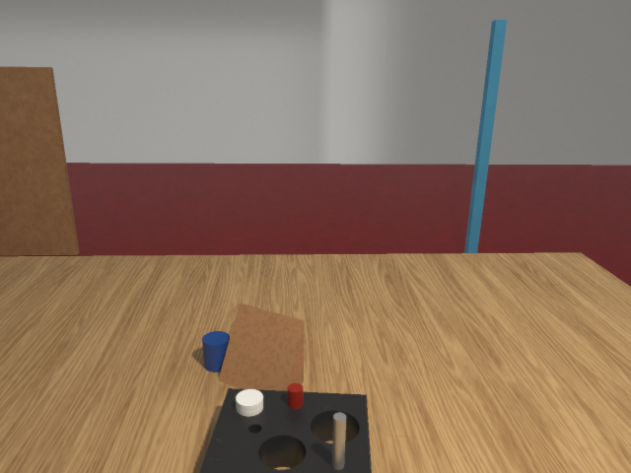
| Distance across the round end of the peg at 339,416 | 9 mm |
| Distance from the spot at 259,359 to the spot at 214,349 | 50 mm |
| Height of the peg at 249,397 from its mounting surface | 10 mm |
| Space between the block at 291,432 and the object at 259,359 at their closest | 22 mm |
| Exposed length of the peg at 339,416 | 42 mm |
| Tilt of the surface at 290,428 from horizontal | 0 degrees |
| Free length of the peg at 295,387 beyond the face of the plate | 16 mm |
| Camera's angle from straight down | 70 degrees |
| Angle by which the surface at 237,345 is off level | 60 degrees |
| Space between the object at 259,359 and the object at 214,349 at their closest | 4 mm |
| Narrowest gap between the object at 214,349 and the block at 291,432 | 72 mm |
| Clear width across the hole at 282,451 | 35 mm |
